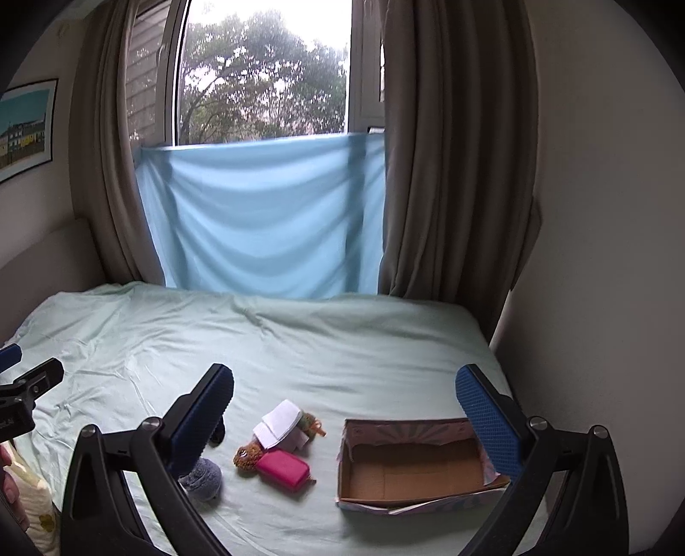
farther object (the point at (x=348, y=362) | the point at (x=216, y=451)): The point at (x=348, y=362)
the pouch @ (x=283, y=468) camera distance: 42.6 centimeters
the empty open cardboard box @ (x=411, y=468) depth (from camera): 44.7 centimeters
further back: the point at (x=502, y=109) or the point at (x=130, y=236): The point at (x=130, y=236)
camera depth of the point at (x=156, y=376): 62.7 centimeters
measured distance the pouch @ (x=283, y=468) to the point at (x=156, y=376): 50.4 centimeters
estimated depth of the point at (x=386, y=201): 83.4 centimeters
